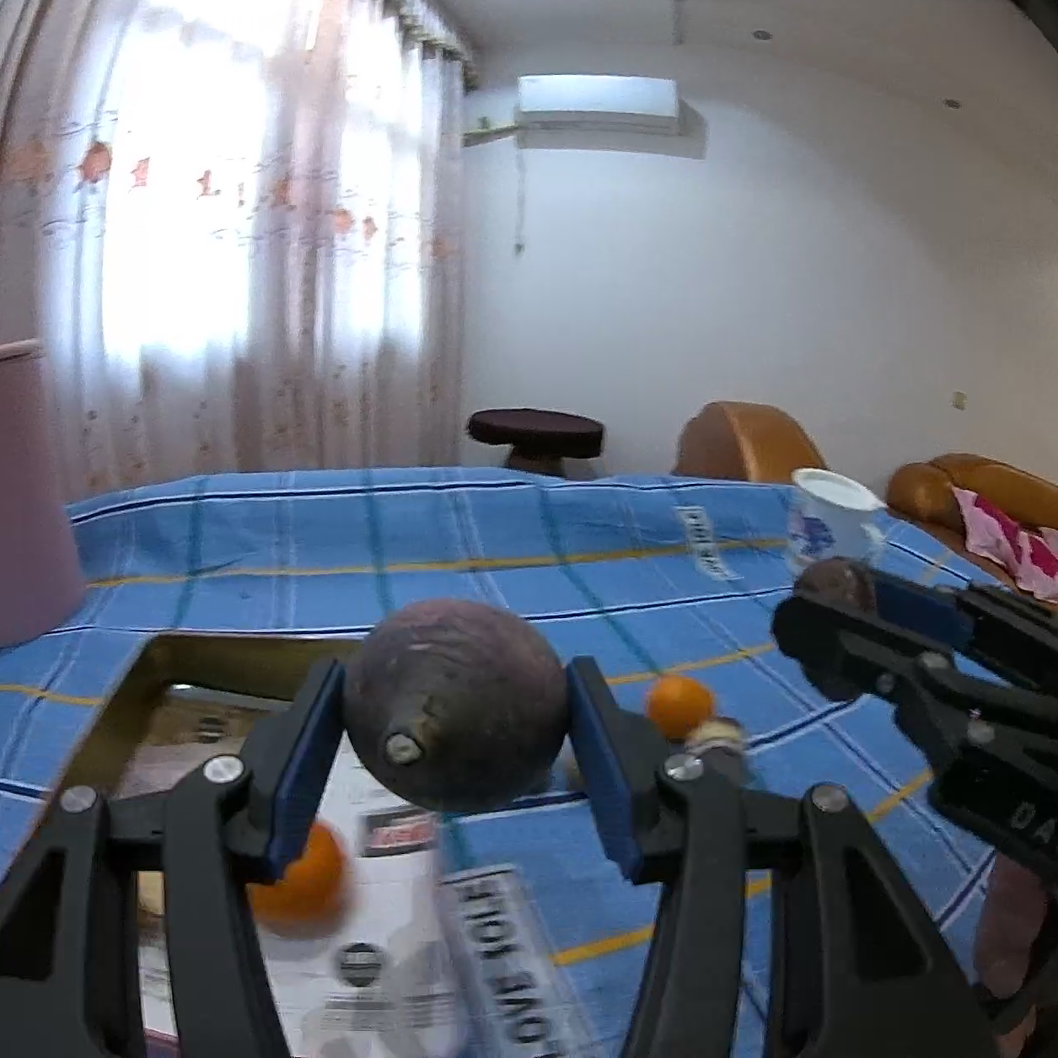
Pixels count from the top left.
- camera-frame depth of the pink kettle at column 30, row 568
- 283 mm.
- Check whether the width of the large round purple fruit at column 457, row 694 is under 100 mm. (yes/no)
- Yes.
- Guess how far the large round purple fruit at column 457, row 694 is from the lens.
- 93 mm.
